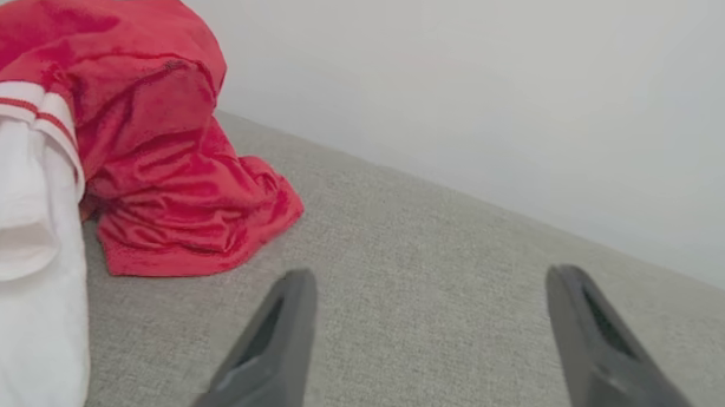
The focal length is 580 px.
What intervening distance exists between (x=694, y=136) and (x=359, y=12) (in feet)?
1.20

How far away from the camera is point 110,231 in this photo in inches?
11.30

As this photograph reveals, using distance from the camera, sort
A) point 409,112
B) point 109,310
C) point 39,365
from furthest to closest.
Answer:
point 409,112 > point 109,310 > point 39,365

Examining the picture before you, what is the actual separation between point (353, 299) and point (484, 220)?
14.4cm

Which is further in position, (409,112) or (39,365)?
(409,112)

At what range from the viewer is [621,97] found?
55.1cm

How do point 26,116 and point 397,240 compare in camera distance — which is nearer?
point 26,116

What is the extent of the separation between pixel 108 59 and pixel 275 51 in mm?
344

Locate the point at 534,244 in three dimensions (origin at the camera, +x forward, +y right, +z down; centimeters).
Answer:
(39.5, 12.0, 2.9)

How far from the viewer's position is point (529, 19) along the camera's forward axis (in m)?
0.52

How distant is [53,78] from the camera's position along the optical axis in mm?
240

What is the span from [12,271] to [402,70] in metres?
0.41

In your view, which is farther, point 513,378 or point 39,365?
point 513,378

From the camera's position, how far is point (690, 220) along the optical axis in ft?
2.00

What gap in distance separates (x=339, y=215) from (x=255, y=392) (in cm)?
28.4

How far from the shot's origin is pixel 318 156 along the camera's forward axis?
0.42 meters

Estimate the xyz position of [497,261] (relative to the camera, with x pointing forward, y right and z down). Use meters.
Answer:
(0.363, 0.086, 0.037)

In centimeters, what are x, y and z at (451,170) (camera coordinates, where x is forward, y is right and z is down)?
(60.8, 9.4, -3.6)

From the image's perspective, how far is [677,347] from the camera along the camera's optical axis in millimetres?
334

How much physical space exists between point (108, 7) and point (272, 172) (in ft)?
0.41

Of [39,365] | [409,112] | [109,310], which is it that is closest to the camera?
[39,365]

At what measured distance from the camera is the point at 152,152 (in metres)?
0.28

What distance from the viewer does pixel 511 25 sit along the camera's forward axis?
0.53 m
